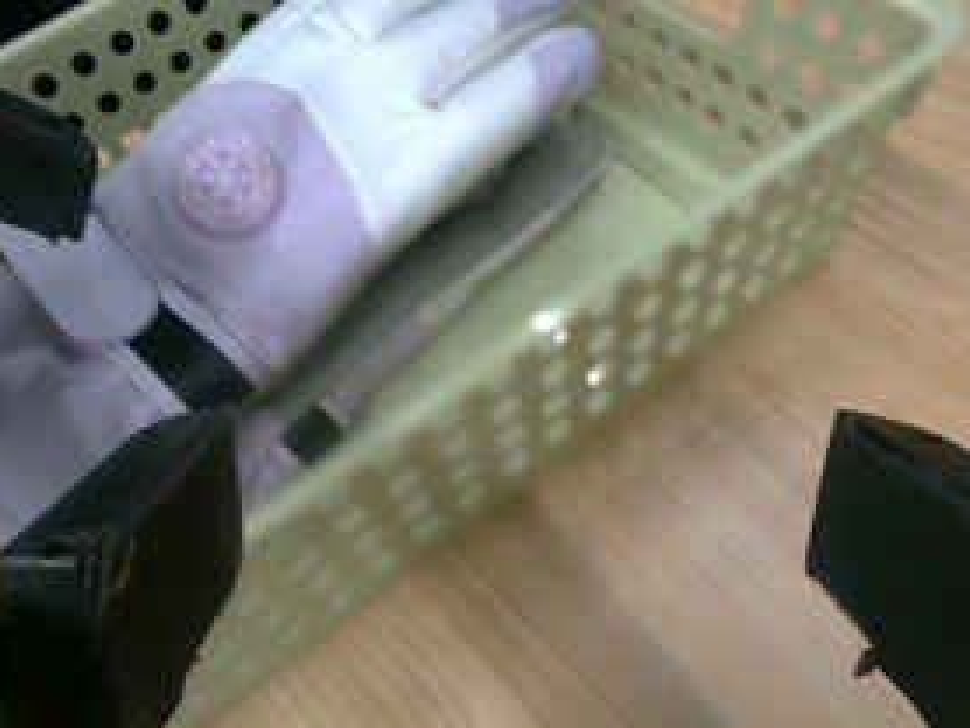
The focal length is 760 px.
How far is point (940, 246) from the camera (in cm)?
24.6
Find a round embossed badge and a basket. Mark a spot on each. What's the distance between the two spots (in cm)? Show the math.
Round embossed badge: at (225, 176), depth ≈ 20.2 cm
Basket: at (754, 92), depth ≈ 24.2 cm
Gap across the image ≈ 16.2 cm
Depth gap = 24.2 − 20.2 = 4.0 cm
Distance = √(gap across the image² + depth gap²) = √(16.2² + 4.0²) = 16.7 cm
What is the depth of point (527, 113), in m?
0.219
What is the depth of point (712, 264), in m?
0.192
